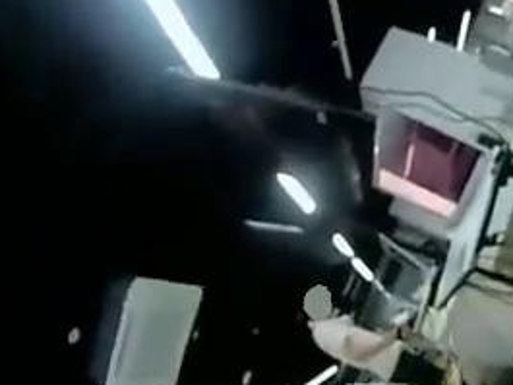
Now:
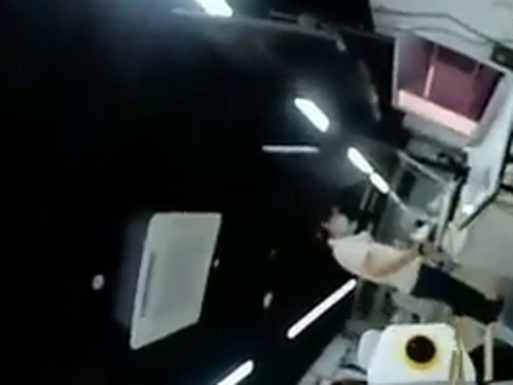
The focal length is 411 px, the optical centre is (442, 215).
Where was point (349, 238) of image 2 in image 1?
[330, 321]
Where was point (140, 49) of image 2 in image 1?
[134, 109]
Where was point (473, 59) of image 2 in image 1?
[452, 137]
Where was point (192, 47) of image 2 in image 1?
[185, 115]
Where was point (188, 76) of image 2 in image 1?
[179, 144]
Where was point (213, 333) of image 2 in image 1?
out of view
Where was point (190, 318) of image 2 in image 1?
out of view
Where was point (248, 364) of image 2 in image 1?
out of view
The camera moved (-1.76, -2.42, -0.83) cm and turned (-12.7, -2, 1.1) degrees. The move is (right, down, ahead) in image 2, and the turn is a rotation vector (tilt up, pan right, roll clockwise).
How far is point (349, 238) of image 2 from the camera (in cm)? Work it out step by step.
In image 1: (330, 321)
Lens distortion: too large to triangulate
Depth by eye ≈ 239.9 cm
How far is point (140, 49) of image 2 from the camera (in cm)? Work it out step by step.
In image 1: (134, 109)
Lens distortion: too large to triangulate
Depth by eye ≈ 163.3 cm
